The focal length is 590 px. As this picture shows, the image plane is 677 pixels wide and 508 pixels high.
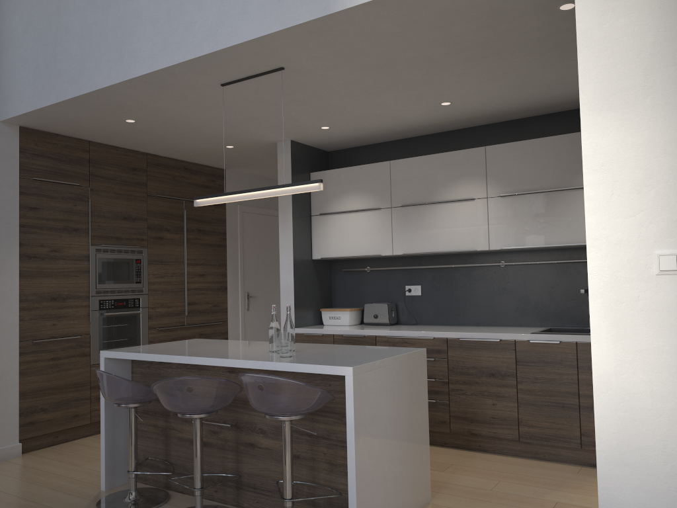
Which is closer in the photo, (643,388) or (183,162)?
(643,388)

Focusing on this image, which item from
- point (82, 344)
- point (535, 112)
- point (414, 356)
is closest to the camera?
point (414, 356)

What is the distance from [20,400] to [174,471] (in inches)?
70.4

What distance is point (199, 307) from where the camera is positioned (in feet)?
19.6

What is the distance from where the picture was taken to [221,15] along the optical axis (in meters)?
3.15

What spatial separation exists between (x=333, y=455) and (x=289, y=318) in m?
0.79

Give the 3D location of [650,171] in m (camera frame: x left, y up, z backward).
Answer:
(-1.07, 0.28, -2.02)

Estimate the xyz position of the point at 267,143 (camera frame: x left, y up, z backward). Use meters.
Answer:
(0.64, 0.99, -5.26)

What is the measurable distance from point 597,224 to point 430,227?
2614mm

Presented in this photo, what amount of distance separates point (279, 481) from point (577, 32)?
2.46 m

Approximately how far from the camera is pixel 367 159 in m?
5.42

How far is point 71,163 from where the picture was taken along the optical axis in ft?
15.9

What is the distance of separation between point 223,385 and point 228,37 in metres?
1.83

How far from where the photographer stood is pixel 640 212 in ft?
6.67

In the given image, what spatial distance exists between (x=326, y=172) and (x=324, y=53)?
6.77ft

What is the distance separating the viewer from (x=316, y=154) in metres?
5.48

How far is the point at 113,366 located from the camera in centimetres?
367

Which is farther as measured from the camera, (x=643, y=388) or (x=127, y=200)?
(x=127, y=200)

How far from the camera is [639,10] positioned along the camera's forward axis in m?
2.05

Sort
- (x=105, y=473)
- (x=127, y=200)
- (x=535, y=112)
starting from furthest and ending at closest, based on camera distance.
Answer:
(x=127, y=200) > (x=535, y=112) > (x=105, y=473)

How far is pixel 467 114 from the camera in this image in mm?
4499

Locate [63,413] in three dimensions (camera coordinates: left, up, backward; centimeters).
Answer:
(220, -128, -469)

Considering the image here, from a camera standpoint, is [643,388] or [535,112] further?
[535,112]
